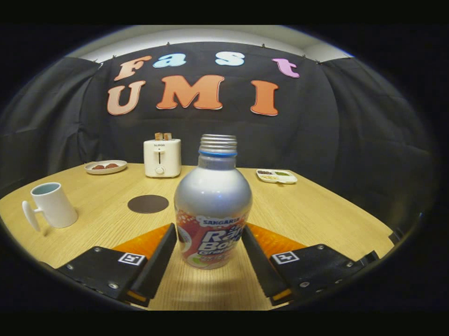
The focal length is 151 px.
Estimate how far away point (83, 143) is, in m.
0.84
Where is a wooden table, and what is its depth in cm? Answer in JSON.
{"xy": [322, 219], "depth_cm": 27.1}
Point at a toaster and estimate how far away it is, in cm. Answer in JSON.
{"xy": [162, 157], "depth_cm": 59.4}
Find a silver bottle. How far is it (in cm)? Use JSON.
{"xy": [213, 205], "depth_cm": 10.4}
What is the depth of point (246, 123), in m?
0.80
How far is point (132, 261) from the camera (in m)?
0.07
